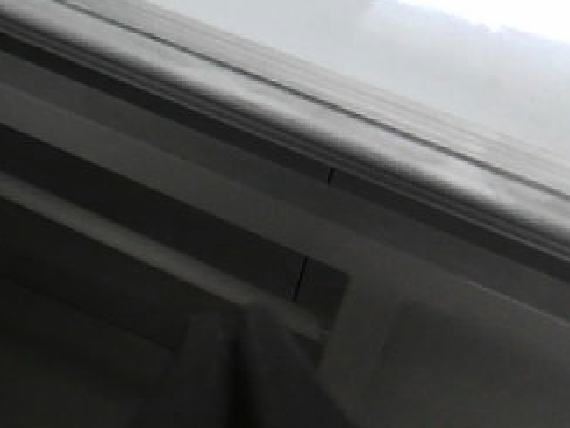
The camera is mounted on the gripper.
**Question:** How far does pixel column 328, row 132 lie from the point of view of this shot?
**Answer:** 22 centimetres from the camera.

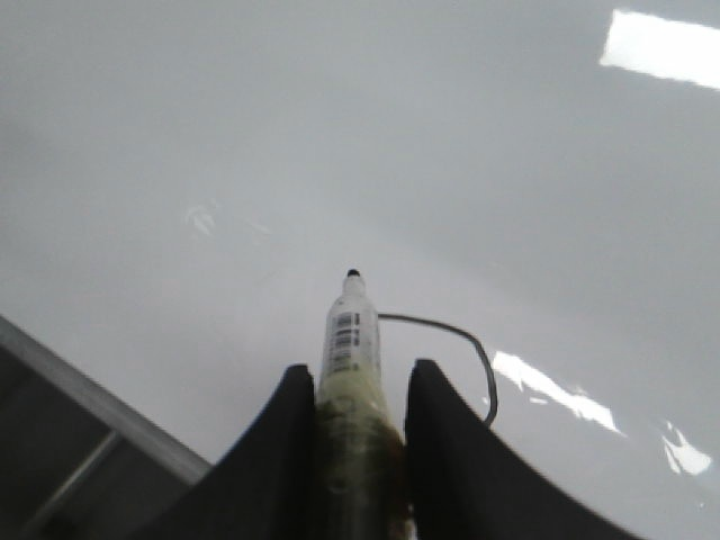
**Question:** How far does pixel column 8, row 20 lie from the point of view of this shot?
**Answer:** 40 centimetres from the camera.

